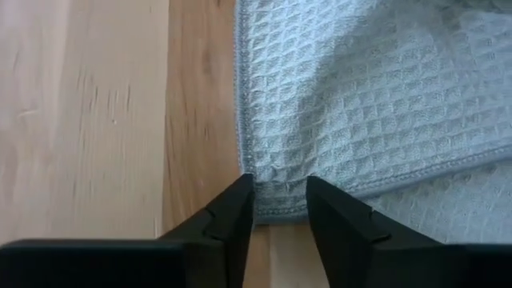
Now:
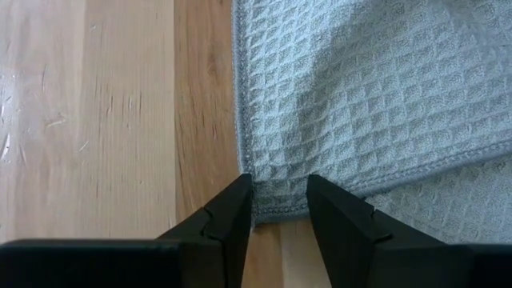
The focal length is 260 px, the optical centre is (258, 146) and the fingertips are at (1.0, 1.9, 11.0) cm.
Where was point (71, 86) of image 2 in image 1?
[49, 75]
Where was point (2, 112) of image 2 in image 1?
out of view
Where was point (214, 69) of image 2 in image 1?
[208, 69]
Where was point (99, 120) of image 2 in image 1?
[81, 113]
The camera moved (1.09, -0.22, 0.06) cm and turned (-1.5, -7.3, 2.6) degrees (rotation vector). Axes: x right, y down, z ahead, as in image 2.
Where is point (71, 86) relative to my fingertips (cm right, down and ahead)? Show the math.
Same point in image 1: (49, 75)
Lens distortion: small
Without the rotation = (49, 75) rotated by (1.5, 7.3, -2.6) degrees = (95, 82)
Parallax in x = 95 - 71 = 24 px
Pixels from centre = 95 - 258 = -163 px
Depth = (focal length * move right - pixels from centre * move ahead) / parallax = (260 * 1.09 - (-163) * 0.06) / 24 = (283.4 - (-9.78)) / 24 = 293.18 / 24 = 12.2 cm
Right of the camera ~ -8.9 cm
Down from the camera ~ -2.9 cm
Offset = (right, down, depth) - fingertips = (-8.9, -2.9, 12.2) - (1.0, 1.9, 11.0) = (-9.9, -4.8, 1.2) cm
Would the fingertips close on that exact spot? no
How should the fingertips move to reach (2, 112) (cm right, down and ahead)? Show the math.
Same point in image 1: out of view, so can't triangulate
Estimated depth ~ 11.8 cm
Right of the camera = (x - centre x) * depth / focal length = (2 - 258) * 11.8 / 260 = -11.6 cm
Down from the camera = (y - centre y) * depth / focal length = (112 - 146) * 11.8 / 260 = -1.5 cm
Offset = (right, down, depth) - fingertips = (-11.6, -1.5, 11.8) - (1.0, 1.9, 11.0) = (-12.6, -3.4, 0.8) cm
Would the fingertips close on that exact spot? no
